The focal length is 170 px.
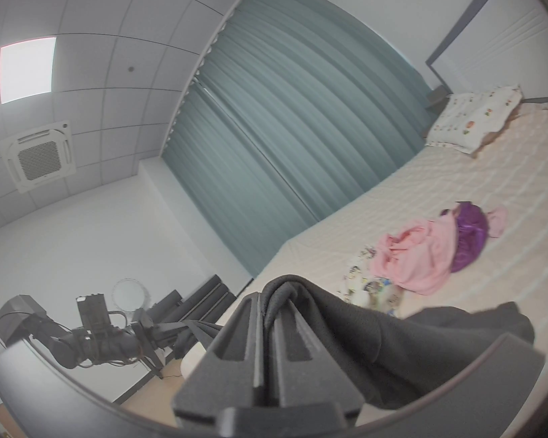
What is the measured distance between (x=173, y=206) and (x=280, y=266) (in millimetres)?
2209

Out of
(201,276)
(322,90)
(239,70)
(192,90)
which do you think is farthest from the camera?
(201,276)

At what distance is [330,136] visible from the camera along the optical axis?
1.526m

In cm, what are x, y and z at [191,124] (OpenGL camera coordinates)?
(-122.1, 140.2, -218.1)

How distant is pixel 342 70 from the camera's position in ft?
3.934

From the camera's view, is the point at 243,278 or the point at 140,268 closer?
the point at 140,268

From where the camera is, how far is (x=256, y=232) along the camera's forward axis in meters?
2.485

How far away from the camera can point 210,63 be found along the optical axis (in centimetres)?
163.0

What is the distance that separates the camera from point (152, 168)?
8.489 feet

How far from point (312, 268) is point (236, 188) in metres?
1.728

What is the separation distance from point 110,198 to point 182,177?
4.388 feet

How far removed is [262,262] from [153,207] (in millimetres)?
2125

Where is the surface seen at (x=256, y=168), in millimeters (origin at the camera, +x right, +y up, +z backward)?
(-210, 614, -2036)

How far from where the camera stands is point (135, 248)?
218.4 centimetres

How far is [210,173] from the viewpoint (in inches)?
94.66

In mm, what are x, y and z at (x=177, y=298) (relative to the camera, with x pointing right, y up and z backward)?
(-1261, -1080, -2016)

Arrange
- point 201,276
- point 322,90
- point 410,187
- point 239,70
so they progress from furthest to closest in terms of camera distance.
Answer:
point 201,276, point 239,70, point 322,90, point 410,187

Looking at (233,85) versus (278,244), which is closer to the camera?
(233,85)

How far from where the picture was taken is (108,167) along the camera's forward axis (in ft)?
6.454

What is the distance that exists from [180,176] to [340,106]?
8.856 feet

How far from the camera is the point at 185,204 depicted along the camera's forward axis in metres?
2.746

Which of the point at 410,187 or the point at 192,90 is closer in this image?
the point at 410,187

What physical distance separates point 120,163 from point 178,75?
1.708m
